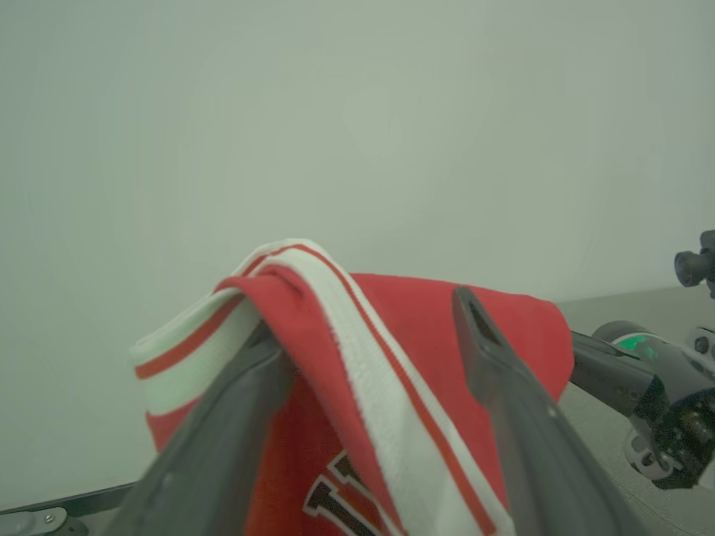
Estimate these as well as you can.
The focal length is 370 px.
- Estimate the camera's range to the surface at (560, 244). Tell me briefly.
- The surface at (560, 244) is at a depth of 0.834 meters.
- Estimate the camera's range to the surface at (252, 200). Tell me briefly.
- The surface at (252, 200) is at a depth of 0.548 meters.
- Estimate the camera's range to the surface at (279, 149). Tell me briefly.
- The surface at (279, 149) is at a depth of 0.533 meters.
- Estimate the camera's range to the surface at (550, 109). Tell me briefly.
- The surface at (550, 109) is at a depth of 0.664 meters.
- Estimate the camera's range to the surface at (140, 243). Tell me briefly.
- The surface at (140, 243) is at a depth of 0.514 meters.
